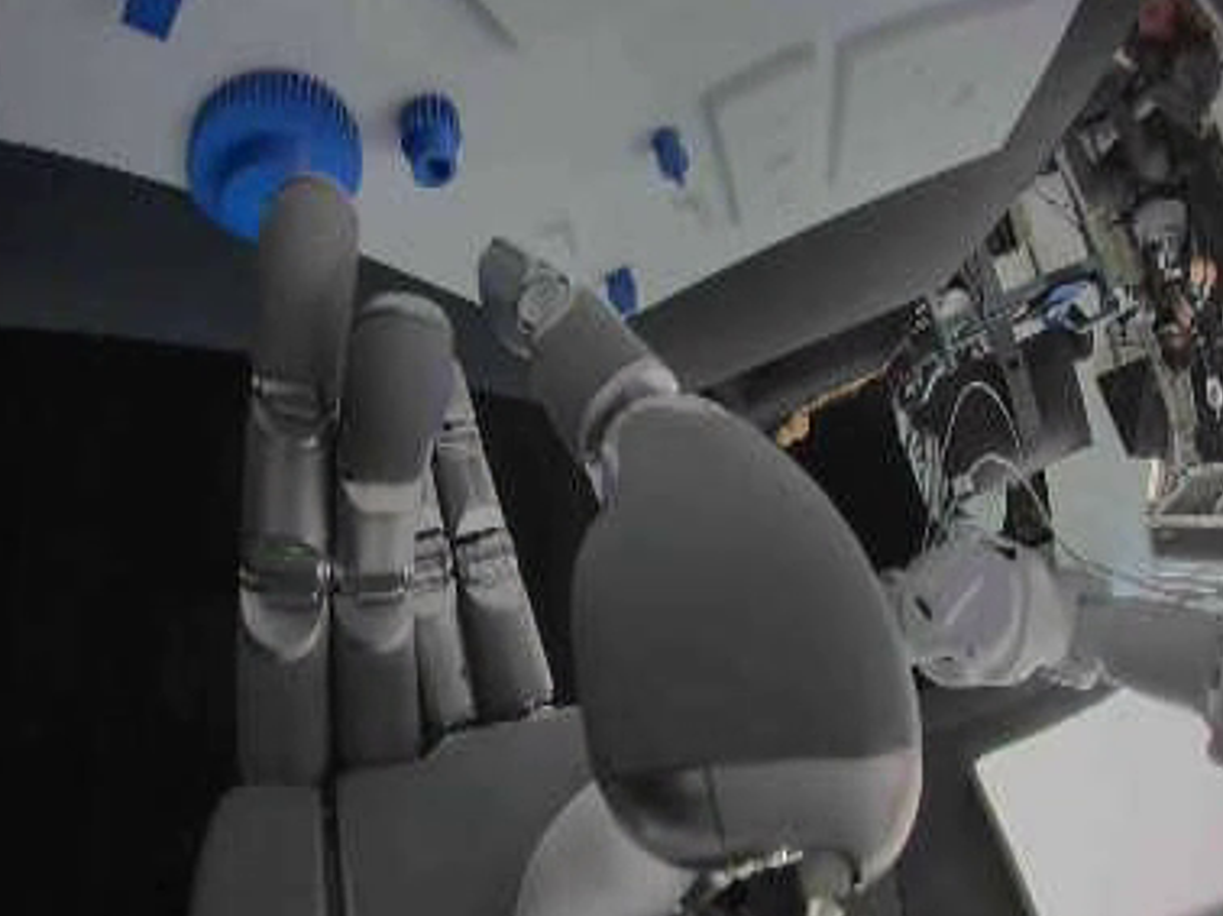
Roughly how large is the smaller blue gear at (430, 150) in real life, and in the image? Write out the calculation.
Actual span: about 2.6 cm
Endpoints: (430, 95), (430, 186)
Apparent span = 186 - 95 = 91 px
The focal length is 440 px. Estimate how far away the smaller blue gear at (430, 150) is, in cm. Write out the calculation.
Depth = focal length * actual span / apparent span = 440 * 2.6 / 91 = 12.6 cm
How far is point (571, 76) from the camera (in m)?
0.134
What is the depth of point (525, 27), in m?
0.111
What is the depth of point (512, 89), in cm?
13.3
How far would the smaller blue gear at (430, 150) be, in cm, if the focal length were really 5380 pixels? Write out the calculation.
Depth = focal length * actual span / apparent span = 5380 * 2.6 / 91 = 153.7 cm
